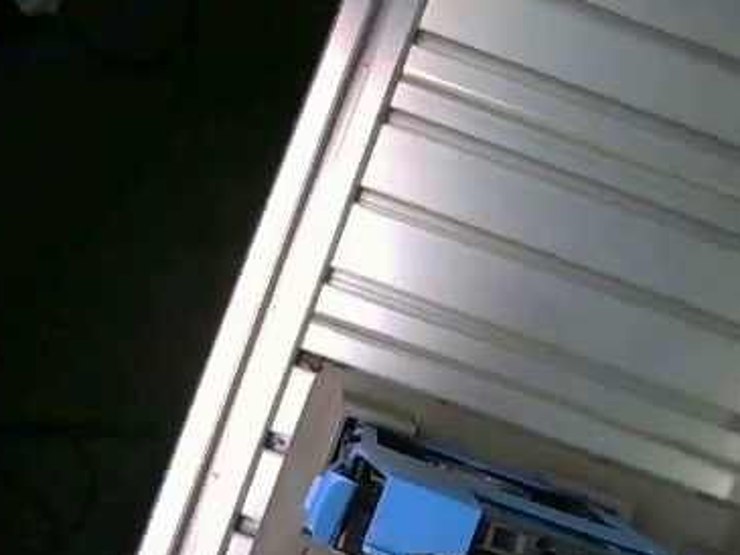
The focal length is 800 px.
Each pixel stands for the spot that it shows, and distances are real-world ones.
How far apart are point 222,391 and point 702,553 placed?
221mm

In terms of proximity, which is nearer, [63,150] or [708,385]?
[708,385]

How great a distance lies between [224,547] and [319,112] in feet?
0.67

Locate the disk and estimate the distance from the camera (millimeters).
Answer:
(556,543), 210 millimeters

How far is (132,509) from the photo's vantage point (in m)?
1.18

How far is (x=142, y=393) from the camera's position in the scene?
1.19 m

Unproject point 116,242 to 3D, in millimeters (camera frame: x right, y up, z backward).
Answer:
(-374, 52, -1196)

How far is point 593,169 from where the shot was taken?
0.37 meters

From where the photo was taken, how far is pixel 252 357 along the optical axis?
370 mm

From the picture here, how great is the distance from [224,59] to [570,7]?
0.92 metres

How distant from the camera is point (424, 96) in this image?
14.68 inches

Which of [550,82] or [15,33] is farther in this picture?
[15,33]

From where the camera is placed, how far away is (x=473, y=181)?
371 millimetres

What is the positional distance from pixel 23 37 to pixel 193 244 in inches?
15.84

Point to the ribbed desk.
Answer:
[718, 154]

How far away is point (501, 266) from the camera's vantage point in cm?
36.9

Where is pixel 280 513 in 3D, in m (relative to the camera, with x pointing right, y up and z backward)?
(-0.039, -0.104, -0.354)

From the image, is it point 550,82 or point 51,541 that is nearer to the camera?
point 550,82

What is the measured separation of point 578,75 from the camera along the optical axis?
1.227ft
